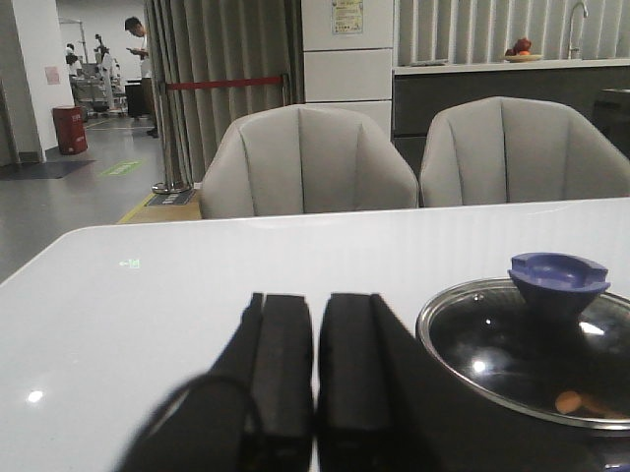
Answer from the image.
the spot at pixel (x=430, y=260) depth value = 67 cm
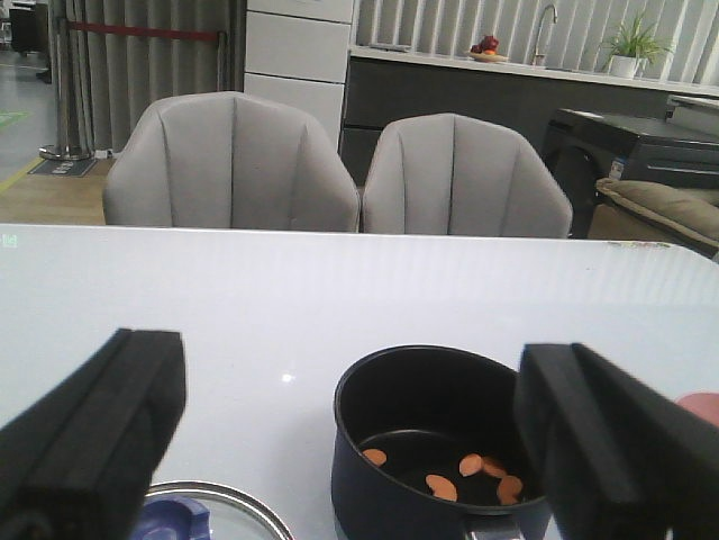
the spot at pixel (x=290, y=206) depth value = 115 cm
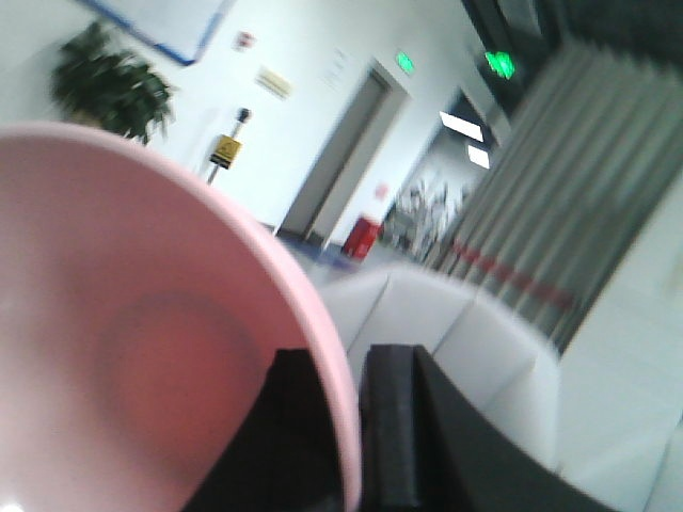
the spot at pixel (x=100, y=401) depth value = 16 cm
